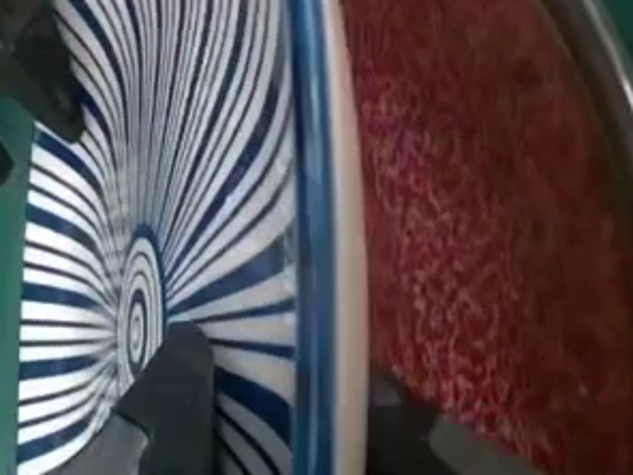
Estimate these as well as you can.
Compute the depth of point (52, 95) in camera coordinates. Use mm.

About 182 mm.

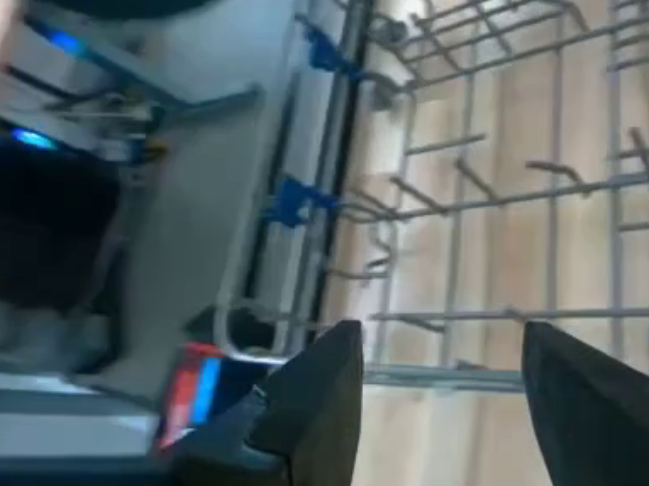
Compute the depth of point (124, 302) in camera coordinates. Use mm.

About 2221 mm.

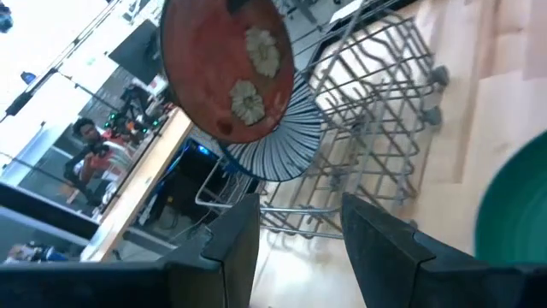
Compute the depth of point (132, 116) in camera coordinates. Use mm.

About 2810 mm.

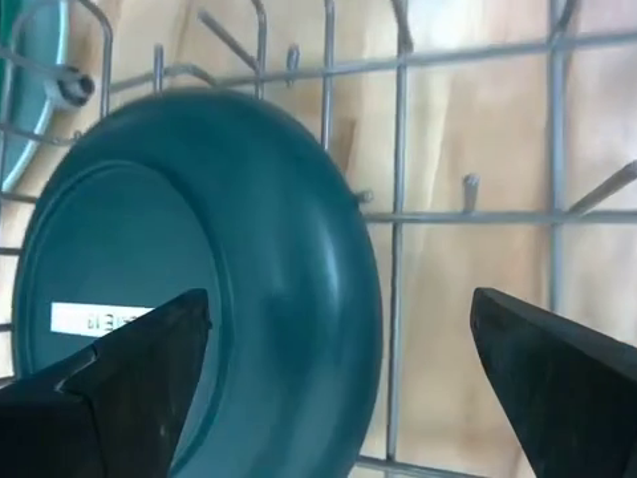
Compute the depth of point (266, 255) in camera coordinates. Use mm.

About 133 mm.

